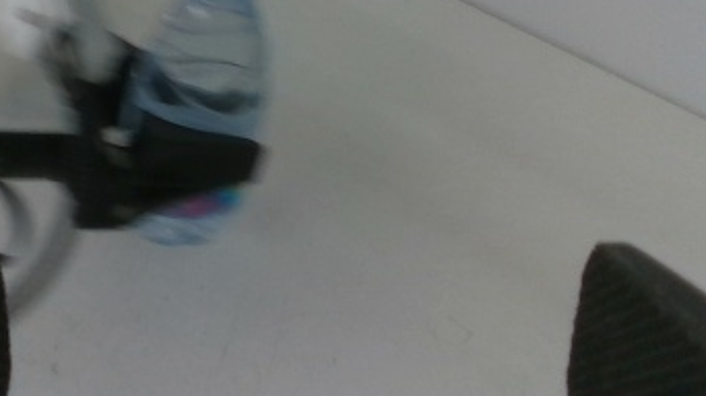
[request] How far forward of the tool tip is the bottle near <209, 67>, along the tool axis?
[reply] 280 mm.
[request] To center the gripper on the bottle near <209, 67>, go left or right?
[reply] Left.
